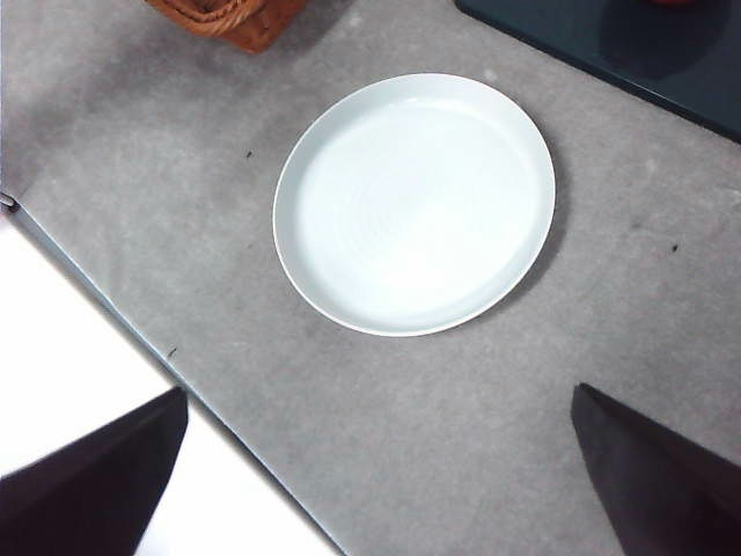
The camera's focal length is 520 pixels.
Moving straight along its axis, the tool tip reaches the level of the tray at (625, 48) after twenty-seven centimetres.
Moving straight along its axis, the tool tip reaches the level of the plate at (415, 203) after twenty-four centimetres.
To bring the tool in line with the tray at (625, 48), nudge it right.
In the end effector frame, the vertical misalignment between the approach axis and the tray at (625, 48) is nine centimetres up.
